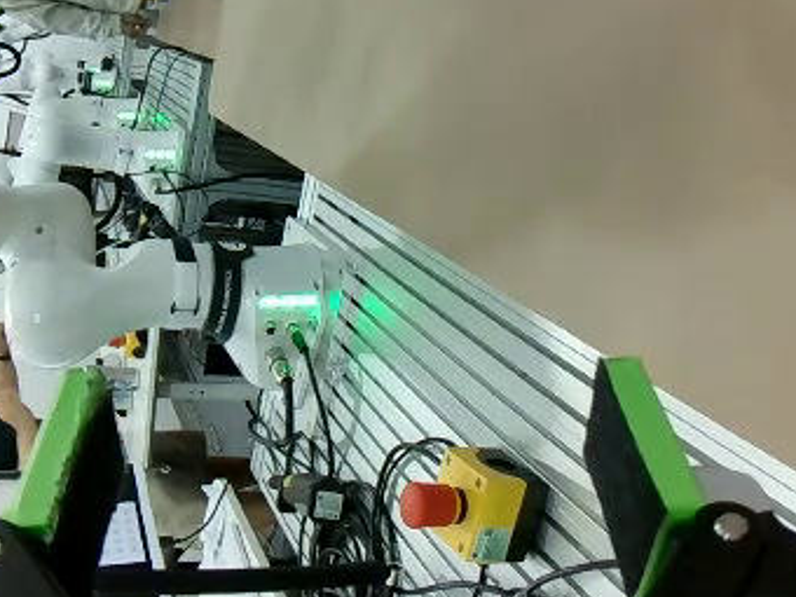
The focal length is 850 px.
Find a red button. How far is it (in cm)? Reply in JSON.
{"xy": [429, 504], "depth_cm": 62.1}
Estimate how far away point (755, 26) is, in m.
0.321
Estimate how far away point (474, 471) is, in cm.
63.3
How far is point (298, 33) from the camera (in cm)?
83.9
